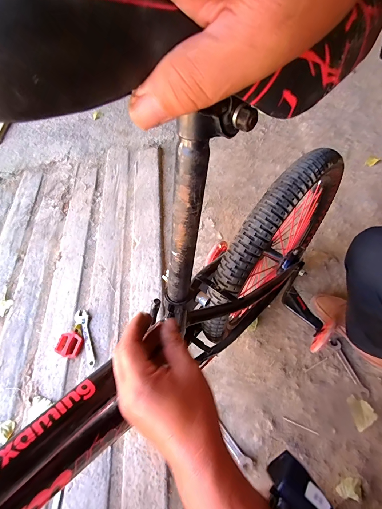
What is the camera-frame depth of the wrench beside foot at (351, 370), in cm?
72.6
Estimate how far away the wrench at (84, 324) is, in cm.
85.9
